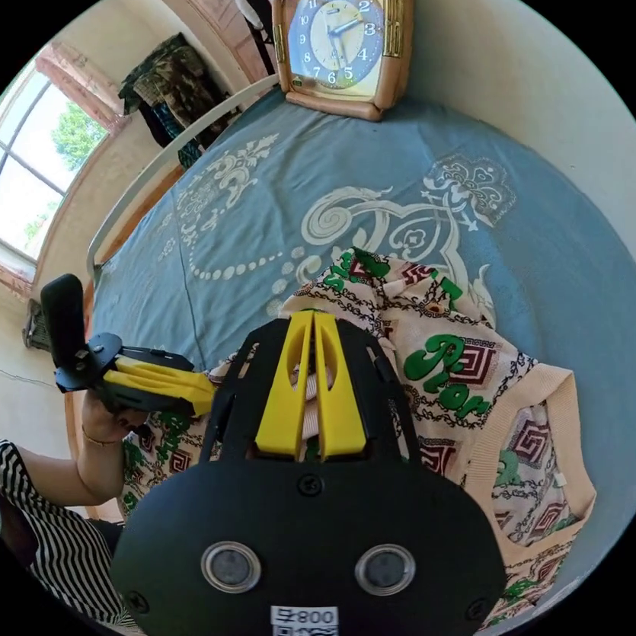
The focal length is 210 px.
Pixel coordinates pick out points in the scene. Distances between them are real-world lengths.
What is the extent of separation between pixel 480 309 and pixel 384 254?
109 millimetres

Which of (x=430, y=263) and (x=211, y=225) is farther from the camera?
(x=211, y=225)

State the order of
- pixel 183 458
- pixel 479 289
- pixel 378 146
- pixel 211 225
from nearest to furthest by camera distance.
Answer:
pixel 479 289
pixel 183 458
pixel 378 146
pixel 211 225

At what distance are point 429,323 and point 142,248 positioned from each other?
64.2 cm

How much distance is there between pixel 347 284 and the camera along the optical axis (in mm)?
196

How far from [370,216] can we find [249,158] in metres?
0.344

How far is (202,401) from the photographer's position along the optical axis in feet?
0.599

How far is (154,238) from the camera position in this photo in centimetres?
41.1

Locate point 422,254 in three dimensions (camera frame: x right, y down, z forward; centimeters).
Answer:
(10.6, -6.5, 19.6)

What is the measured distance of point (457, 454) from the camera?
131mm

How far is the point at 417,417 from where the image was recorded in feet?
0.496

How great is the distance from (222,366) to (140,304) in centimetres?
30.5

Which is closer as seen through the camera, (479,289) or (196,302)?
(479,289)

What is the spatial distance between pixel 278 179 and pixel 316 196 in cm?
9.9

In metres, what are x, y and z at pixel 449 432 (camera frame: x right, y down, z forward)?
(0.108, 0.092, 0.140)

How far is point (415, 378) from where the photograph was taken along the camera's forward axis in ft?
0.530

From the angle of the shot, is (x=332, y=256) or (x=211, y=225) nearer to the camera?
(x=332, y=256)

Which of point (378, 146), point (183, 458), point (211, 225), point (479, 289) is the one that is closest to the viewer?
point (479, 289)

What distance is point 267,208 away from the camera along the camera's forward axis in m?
0.292

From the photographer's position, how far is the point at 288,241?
0.257 meters

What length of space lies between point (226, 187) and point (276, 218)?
0.195 m

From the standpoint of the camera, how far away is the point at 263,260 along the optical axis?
26.1 centimetres

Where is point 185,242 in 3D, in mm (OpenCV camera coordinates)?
(-253, -145, 345)
